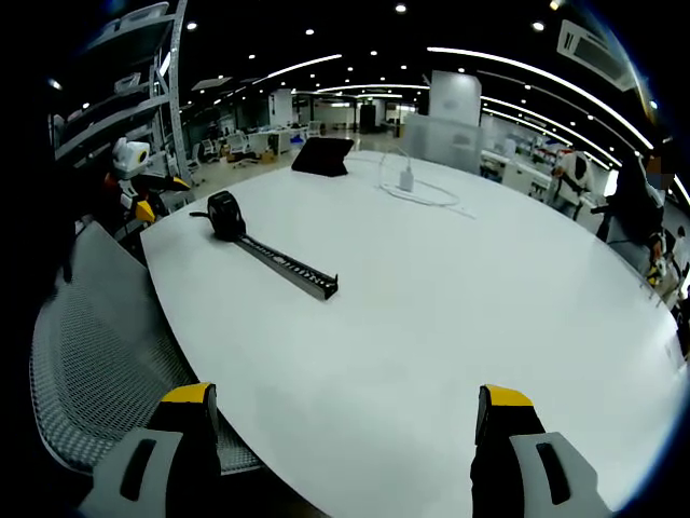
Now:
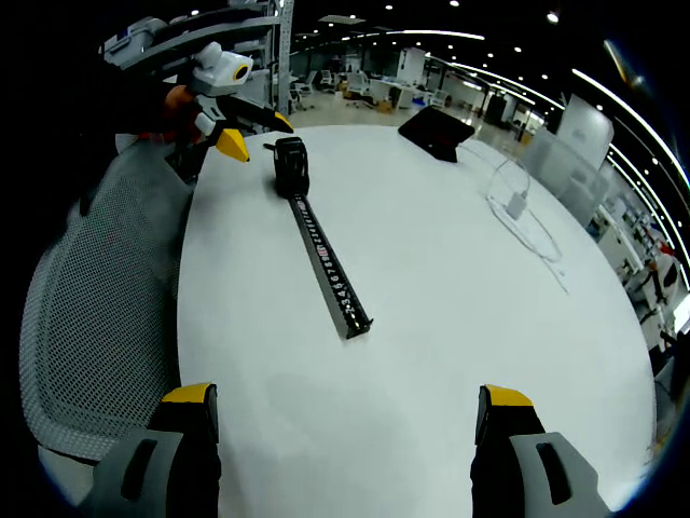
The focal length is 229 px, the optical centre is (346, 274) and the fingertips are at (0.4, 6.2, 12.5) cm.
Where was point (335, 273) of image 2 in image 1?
[295, 266]
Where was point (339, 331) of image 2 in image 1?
[317, 298]
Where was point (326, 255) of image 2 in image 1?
[282, 260]
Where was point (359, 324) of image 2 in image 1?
[328, 284]
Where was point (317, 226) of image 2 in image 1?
[266, 247]
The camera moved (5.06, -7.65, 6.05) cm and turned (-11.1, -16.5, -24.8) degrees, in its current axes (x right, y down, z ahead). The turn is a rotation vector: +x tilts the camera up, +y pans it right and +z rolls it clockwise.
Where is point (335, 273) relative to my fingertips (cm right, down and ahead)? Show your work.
Match in image 1: (295, 266)
Lens distortion: small
Without the rotation = (295, 266) rotated by (11.1, 16.5, 24.8) degrees = (377, 215)
Shift in y = 215 − 273 = -58 px
Pixels from centre = 215 − 274 = -59 px
Depth = (focal length × move down − pixels from centre × move ahead) ÷ shift = (229 × (-7.65) − (-59) × 6.05) ÷ (-58) = (-1751.85 − (-356.95)) ÷ (-58) = -1394.9 ÷ (-58) = 24.1 cm
Right of the camera = (x − centre x) × depth ÷ focal length = (335 − 346) × 24.1 ÷ 229 = -1.2 cm
Down from the camera = (y − centre y) × depth ÷ focal length = (273 − 274) × 24.1 ÷ 229 = -0.1 cm
From the fingertips = (right, down, depth) − fingertips = (-1.2, -0.1, 24.1) − (0.4, 6.2, 12.5) = (-1.6, -6.3, 11.6) cm
Would the fingertips close on that exact spot? no
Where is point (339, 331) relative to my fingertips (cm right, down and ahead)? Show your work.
Match in image 1: (317, 298)
Lens distortion: small
Without the rotation = (317, 298) rotated by (11.1, 16.5, 24.8) degrees = (384, 254)
Shift in y = 254 − 331 = -77 px
Pixels from centre = 254 − 274 = -20 px
Depth = (focal length × move down − pixels from centre × move ahead) ÷ shift = (229 × (-7.65) − (-20) × 6.05) ÷ (-77) = (-1751.85 − (-121)) ÷ (-77) = -1630.85 ÷ (-77) = 21.2 cm
Right of the camera = (x − centre x) × depth ÷ focal length = (339 − 346) × 21.2 ÷ 229 = -0.6 cm
Down from the camera = (y − centre y) × depth ÷ focal length = (331 − 274) × 21.2 ÷ 229 = 5.3 cm
From the fingertips = (right, down, depth) − fingertips = (-0.6, 5.3, 21.2) − (0.4, 6.2, 12.5) = (-1.0, -0.9, 8.7) cm
Would the fingertips close on that exact spot? no
